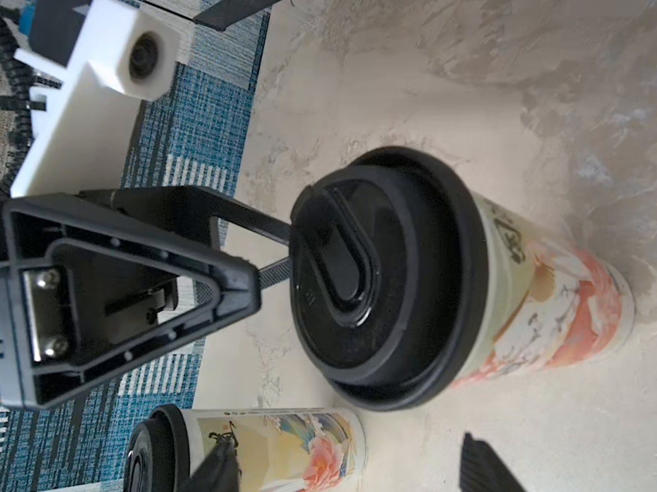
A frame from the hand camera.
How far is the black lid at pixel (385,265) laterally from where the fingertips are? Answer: right 1.0 centimeters
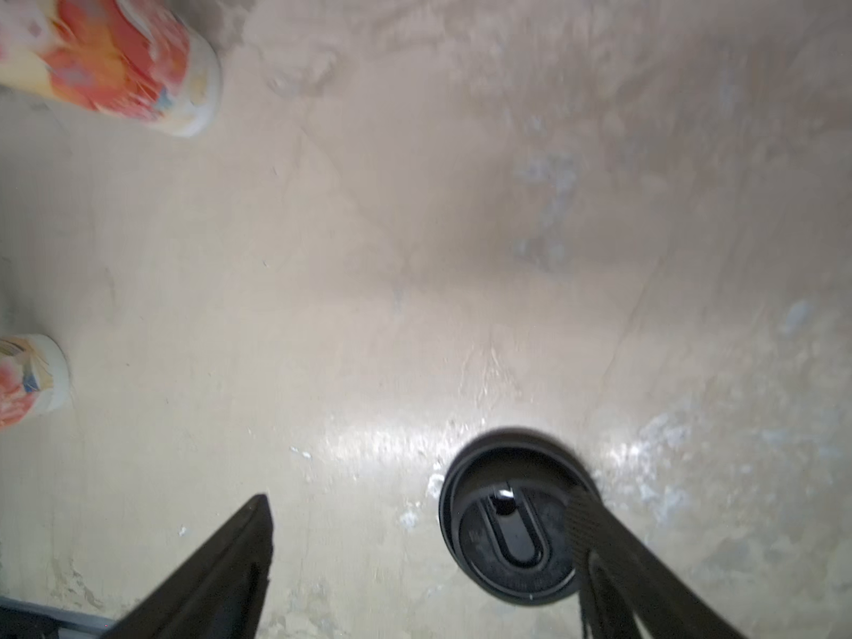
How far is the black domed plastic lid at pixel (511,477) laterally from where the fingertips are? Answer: right 4.5 centimeters
